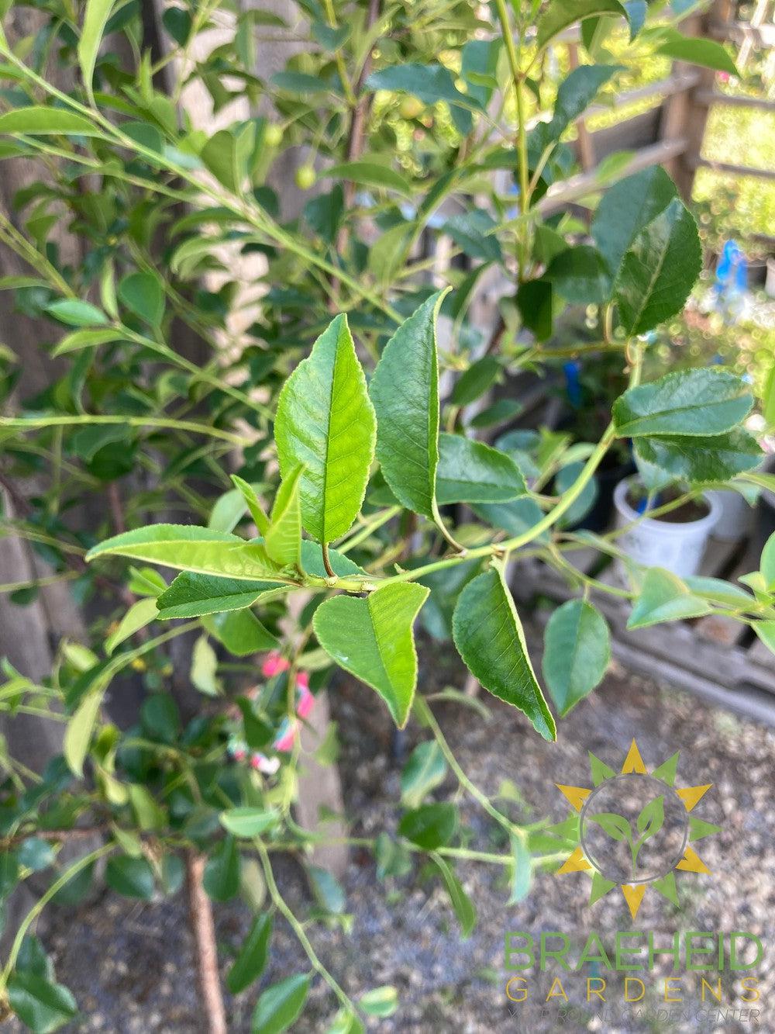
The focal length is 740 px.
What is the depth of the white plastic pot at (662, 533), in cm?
158.4
